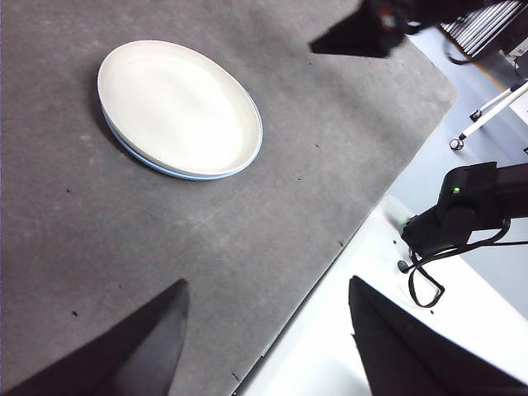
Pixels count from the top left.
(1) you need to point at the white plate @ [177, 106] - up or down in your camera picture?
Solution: up
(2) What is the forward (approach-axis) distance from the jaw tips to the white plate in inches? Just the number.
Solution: 15.6
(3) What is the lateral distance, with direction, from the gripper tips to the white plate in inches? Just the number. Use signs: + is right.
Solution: -4.8
